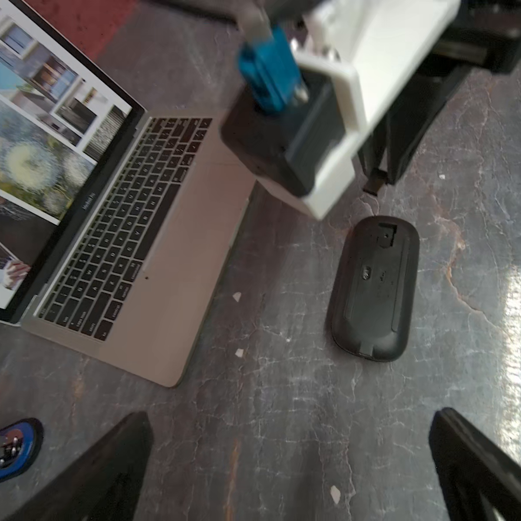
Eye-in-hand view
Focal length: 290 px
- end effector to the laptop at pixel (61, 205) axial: 274 mm
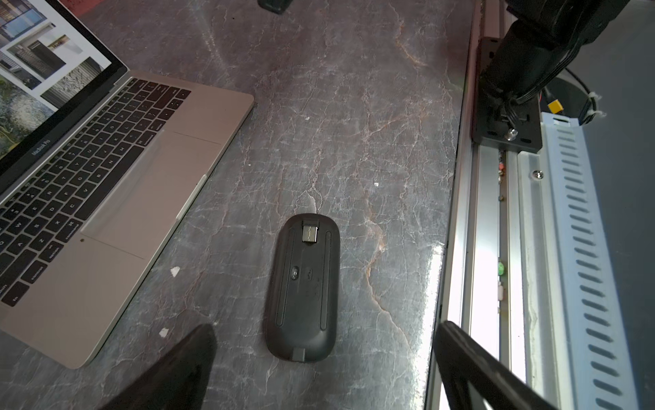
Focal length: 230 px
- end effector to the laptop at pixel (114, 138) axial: 226 mm
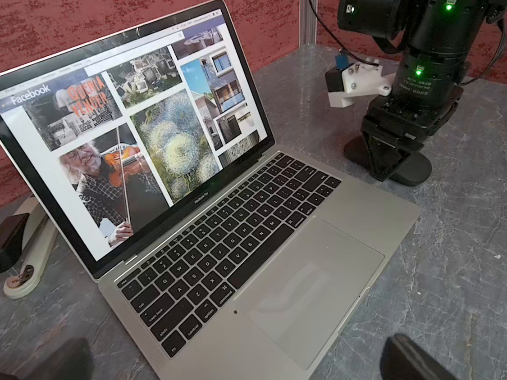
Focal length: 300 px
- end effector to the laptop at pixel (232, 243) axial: 213 mm
